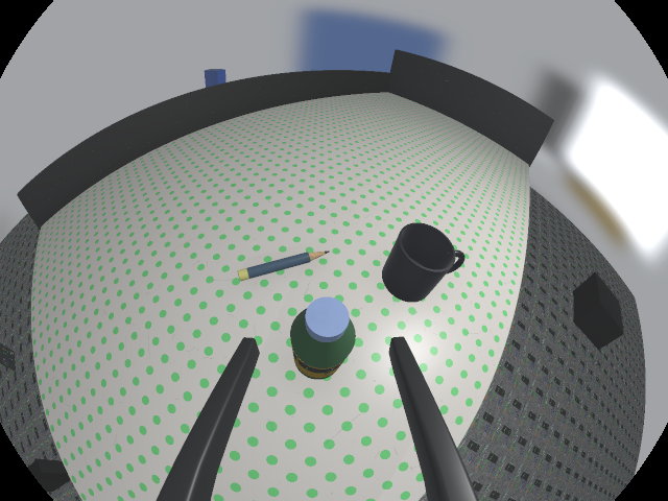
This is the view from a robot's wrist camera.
From the end effector fingertips to the marker at pixel (279, 265) it is 0.194 m.
For a straight-on approach to the surface at (320, 350), shift the end effector 0.003 m to the left and 0.025 m down.
Centering the claw on the surface at (378, 372) means moving it 0.058 m to the right and 0.122 m down.
Measured from the fingertips in the gripper frame, the surface at (168, 203) lies 0.326 m to the left, 0.043 m up and 0.290 m forward.
